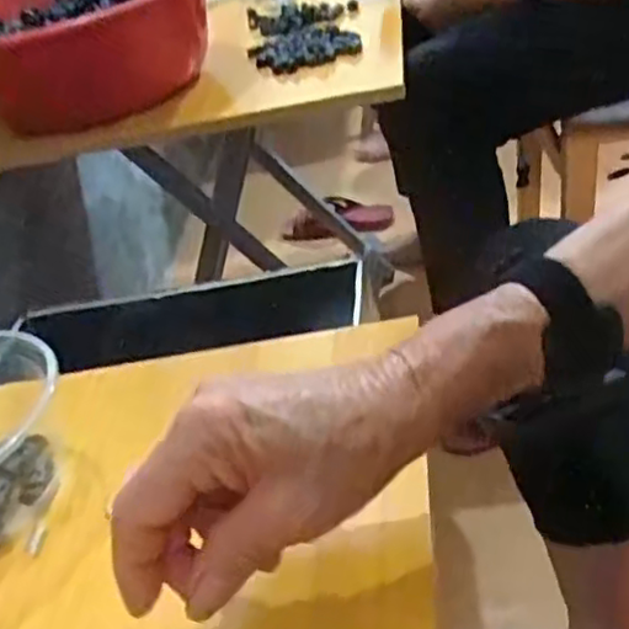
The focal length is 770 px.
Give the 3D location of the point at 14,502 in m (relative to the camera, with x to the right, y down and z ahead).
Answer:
(-0.152, 0.099, 0.425)

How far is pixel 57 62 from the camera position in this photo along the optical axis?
2.895 feet

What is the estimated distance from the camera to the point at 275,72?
92.0cm

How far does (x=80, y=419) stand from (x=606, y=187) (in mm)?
794

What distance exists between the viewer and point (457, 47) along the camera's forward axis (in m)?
0.942

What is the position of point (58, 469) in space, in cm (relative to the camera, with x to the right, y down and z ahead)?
(-13.5, 8.5, 44.0)

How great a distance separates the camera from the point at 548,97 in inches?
38.95

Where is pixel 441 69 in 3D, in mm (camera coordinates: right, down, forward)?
(160, -298, 961)

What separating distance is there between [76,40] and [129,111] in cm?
8.9

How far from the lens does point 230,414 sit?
284 mm

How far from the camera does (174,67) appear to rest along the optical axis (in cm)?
95.5

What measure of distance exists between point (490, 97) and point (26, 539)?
2.570ft

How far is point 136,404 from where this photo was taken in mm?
479

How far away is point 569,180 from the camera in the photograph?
1.028 m

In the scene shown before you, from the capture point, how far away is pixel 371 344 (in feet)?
1.593
